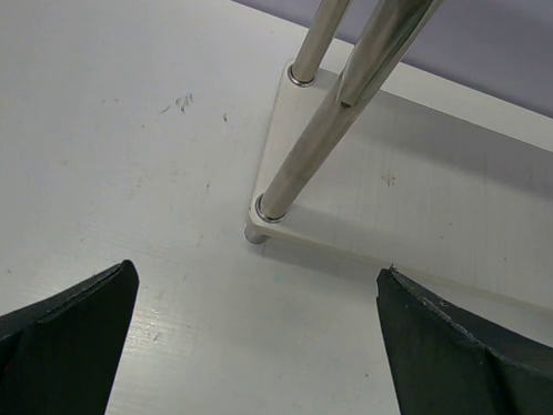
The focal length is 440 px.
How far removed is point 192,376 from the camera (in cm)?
38.0

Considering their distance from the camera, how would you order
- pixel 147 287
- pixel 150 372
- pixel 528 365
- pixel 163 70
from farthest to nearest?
pixel 163 70, pixel 147 287, pixel 150 372, pixel 528 365

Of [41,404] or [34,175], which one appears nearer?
[41,404]

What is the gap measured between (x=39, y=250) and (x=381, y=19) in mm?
347

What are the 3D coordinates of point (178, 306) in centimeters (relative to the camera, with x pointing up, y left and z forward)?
(-9.3, 9.2, 40.0)

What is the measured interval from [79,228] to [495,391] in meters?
0.400

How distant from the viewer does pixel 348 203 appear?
0.414m

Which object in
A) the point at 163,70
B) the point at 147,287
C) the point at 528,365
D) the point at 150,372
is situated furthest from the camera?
the point at 163,70

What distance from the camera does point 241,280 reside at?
1.398 feet

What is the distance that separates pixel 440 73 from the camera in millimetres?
606

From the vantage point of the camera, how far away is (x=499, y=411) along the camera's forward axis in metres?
0.070

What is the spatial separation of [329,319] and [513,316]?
226mm

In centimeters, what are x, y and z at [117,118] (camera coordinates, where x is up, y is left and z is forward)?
(9.4, 16.7, 45.8)

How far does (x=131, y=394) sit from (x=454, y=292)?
1.150ft

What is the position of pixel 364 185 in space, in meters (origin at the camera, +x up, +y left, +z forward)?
(0.021, -0.086, 0.427)

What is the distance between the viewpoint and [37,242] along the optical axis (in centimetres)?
39.0

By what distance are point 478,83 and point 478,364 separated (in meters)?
0.616

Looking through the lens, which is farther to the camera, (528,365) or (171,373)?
(171,373)

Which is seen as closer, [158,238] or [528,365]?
[528,365]

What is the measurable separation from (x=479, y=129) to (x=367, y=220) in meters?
0.196

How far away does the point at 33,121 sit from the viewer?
0.433 metres

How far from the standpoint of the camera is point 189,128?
0.475 m

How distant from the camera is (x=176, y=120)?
47.5cm
